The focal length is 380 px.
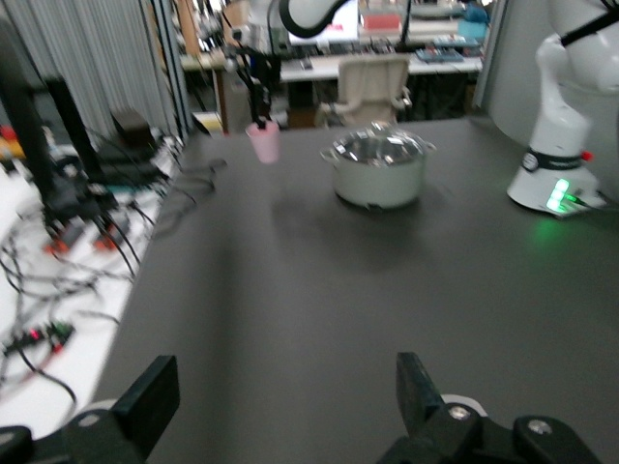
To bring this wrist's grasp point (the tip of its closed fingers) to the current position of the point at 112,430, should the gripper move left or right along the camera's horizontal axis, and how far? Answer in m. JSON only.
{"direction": "left", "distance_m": 0.043}

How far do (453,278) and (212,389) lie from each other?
0.495 meters

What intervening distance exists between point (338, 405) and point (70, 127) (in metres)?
0.928

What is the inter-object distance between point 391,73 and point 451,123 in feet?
2.730

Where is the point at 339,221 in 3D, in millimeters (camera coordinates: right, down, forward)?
(68, -35, 935)

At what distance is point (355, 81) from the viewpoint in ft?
7.021

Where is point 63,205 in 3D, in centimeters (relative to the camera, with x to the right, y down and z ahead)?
(-63.6, -7.8, 94.7)

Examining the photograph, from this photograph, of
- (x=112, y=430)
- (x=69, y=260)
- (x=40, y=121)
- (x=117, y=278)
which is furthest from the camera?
(x=40, y=121)

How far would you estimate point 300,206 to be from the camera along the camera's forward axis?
1003 mm

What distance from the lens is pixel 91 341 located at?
25.75 inches

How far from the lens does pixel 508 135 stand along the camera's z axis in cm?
138.1

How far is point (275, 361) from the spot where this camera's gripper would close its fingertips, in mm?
466

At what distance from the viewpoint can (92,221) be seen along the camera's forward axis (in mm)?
939

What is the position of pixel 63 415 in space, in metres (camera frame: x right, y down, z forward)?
(-0.365, 0.263, 0.544)

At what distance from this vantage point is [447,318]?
669mm

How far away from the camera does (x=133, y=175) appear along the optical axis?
1097mm

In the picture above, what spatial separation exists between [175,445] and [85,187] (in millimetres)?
753

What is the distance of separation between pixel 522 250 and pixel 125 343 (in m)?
0.820

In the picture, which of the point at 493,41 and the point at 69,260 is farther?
the point at 493,41

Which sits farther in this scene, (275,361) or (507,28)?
(507,28)

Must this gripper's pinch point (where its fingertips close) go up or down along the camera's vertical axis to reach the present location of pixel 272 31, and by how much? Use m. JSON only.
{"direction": "up", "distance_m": 0.513}

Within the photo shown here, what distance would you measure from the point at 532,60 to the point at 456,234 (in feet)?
2.507

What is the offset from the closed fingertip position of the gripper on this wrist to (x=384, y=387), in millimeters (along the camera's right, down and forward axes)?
(118, 165, 397)

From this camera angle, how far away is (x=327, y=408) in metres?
0.536

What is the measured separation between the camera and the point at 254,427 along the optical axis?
0.517 metres

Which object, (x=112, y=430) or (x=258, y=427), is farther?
(x=258, y=427)

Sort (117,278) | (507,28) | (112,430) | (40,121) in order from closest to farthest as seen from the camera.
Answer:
1. (112,430)
2. (117,278)
3. (40,121)
4. (507,28)
